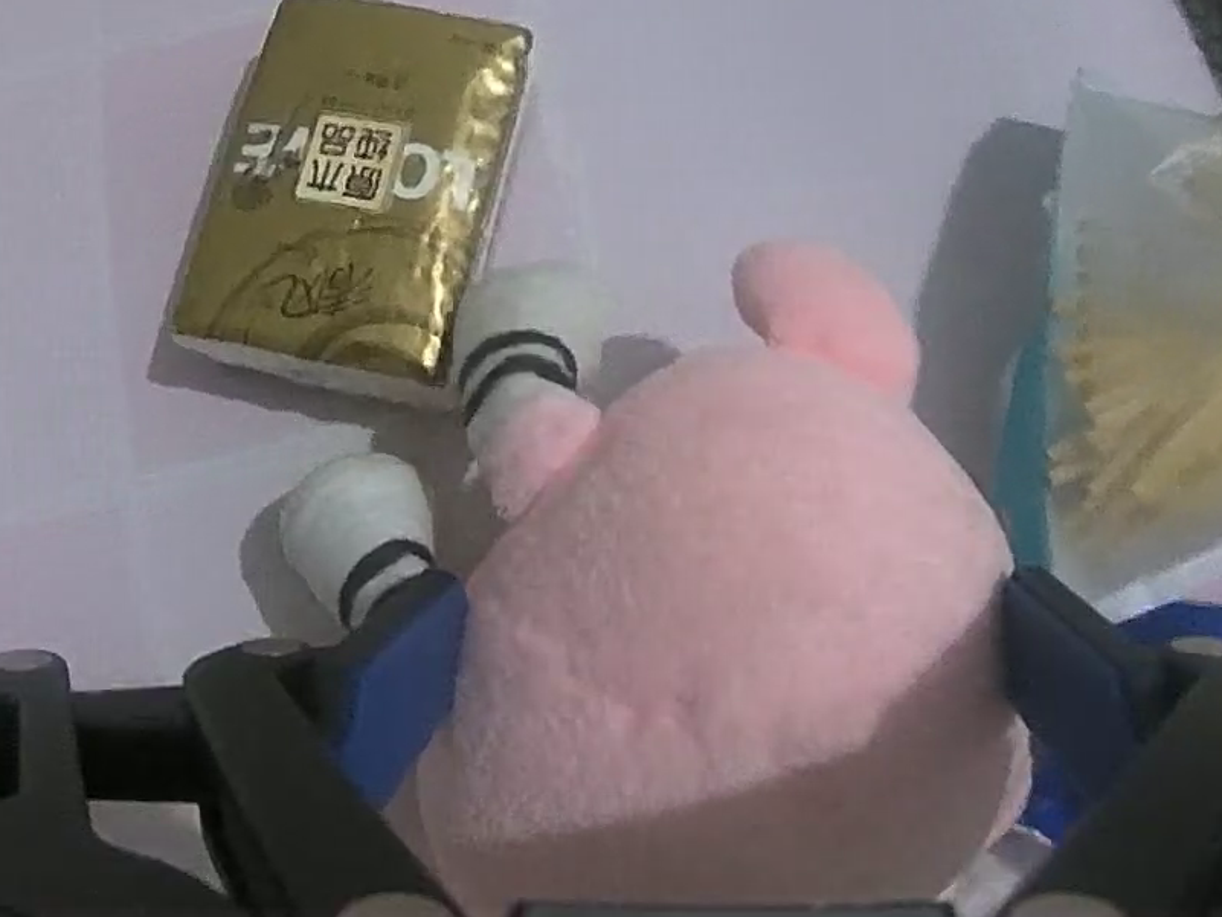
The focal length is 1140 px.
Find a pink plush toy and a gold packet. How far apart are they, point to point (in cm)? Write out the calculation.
Pink plush toy: at (734, 659), depth ≈ 12.0 cm
Gold packet: at (344, 226), depth ≈ 18.8 cm
Offset in the image plane ≈ 8.6 cm
Depth offset = 18.8 - 12.0 = 6.8 cm
Straight-line distance = √(offset in the image plane² + depth offset²) = √(8.6² + 6.8²) = 11.0 cm
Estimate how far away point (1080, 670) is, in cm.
10.8
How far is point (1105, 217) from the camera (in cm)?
18.8
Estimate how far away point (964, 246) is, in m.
0.225
